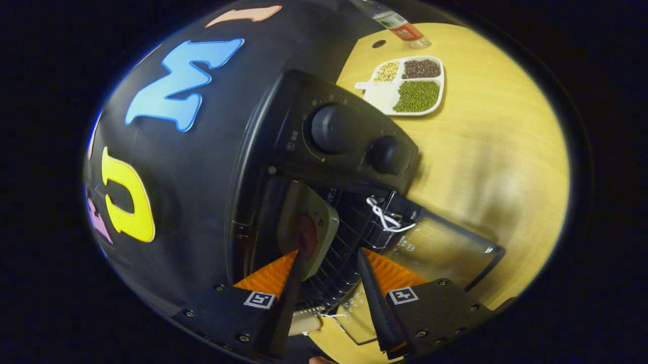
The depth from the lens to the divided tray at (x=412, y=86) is 17.8 cm.
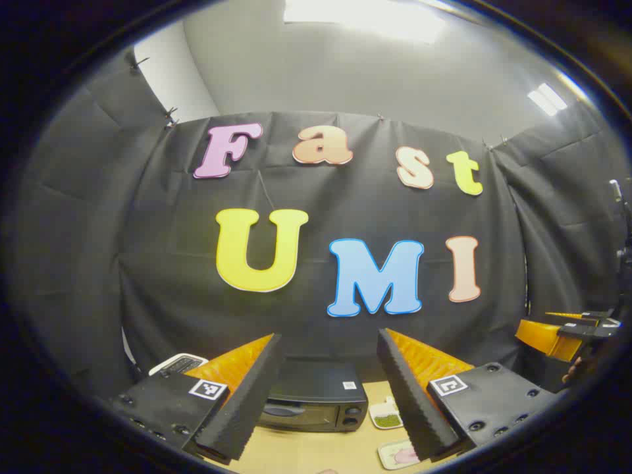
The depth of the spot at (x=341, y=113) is 93.2 cm.
